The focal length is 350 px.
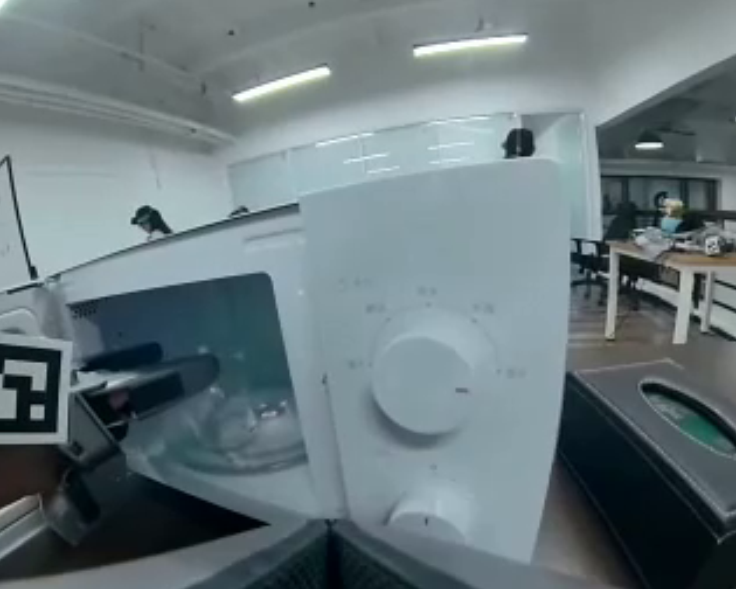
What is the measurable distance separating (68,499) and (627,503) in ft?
1.360

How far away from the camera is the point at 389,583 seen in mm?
67

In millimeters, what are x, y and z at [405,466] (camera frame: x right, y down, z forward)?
(18, 76, 146)

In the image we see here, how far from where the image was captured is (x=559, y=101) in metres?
4.545

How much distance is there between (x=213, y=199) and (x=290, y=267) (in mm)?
5865

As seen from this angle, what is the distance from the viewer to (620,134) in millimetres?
4750

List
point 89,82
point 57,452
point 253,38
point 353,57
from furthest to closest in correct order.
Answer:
point 353,57 → point 253,38 → point 89,82 → point 57,452

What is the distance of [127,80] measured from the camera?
11.184 ft

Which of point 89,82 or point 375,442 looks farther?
point 89,82

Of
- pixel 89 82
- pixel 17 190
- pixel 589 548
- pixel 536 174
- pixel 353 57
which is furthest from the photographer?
pixel 353 57

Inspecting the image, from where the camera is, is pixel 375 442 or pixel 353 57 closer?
pixel 375 442

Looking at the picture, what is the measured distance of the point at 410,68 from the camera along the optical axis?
4.822 meters

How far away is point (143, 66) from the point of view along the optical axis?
3586 mm

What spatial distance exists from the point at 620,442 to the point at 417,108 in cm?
548.8

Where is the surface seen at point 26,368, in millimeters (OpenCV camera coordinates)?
(-198, 36, 149)

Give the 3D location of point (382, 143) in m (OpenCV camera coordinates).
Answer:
(0.225, -2.206, 5.091)

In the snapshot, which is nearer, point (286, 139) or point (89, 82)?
point (89, 82)

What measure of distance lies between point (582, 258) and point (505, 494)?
465.1 centimetres

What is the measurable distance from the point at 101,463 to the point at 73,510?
0.048 meters

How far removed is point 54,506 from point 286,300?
0.759 feet

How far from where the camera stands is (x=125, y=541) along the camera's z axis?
239 mm

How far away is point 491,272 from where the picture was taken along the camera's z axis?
0.118 m

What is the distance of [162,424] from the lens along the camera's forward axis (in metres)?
0.361
